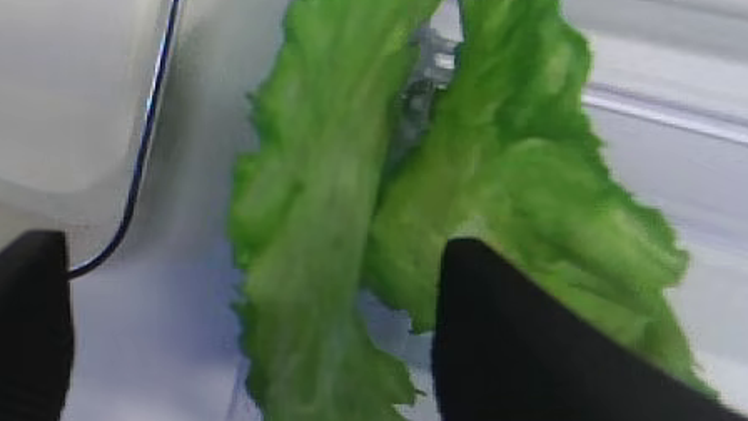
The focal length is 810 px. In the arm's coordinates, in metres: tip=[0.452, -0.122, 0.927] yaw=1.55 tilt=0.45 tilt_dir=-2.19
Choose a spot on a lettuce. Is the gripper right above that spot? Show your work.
Lettuce: pixel (428, 186)
Going straight down, the gripper lands at: (277, 264)
Error right in the image ≈ 0.014 m
Error up in the image ≈ 0.002 m
Image right, in the arm's axes = (cos(yaw), sin(yaw)) = (cos(1.55), sin(1.55)) = (0.021, 1.000)
Image up, in the arm's axes = (-sin(yaw), cos(yaw)) = (-1.000, 0.021)
Move = error right × image right + error up × image up = 0.014 × (0.021, 1.000) + 0.002 × (-1.000, 0.021) = (-0.002, 0.014) m
New position = tip + move = (0.452, -0.122) + (-0.002, 0.014) = (0.450, -0.108) m
Length of the move = √((-0.002)² + 0.014²) = 0.014 m
Lined up (within 0.02 m)? 0.014 < 0.02, so yes
